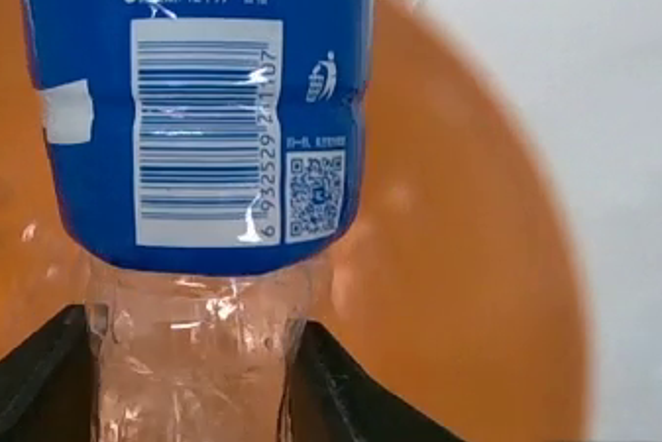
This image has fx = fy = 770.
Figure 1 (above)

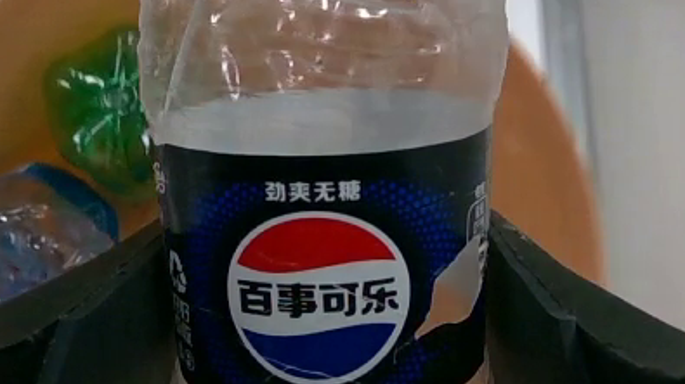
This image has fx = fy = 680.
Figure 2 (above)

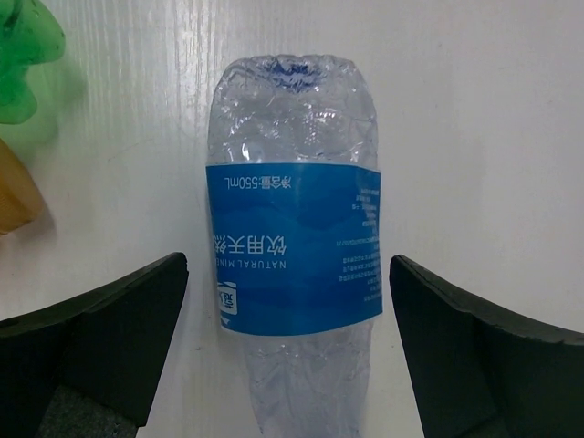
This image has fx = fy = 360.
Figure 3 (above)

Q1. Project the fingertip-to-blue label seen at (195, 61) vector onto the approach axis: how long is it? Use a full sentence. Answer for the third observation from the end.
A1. The forward offset of the blue label seen at (195, 61) from the gripper's fingertips along the approach axis is 7 mm.

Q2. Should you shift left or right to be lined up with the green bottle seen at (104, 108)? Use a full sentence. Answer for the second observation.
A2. Relative to my fingers, the green bottle seen at (104, 108) is on my left.

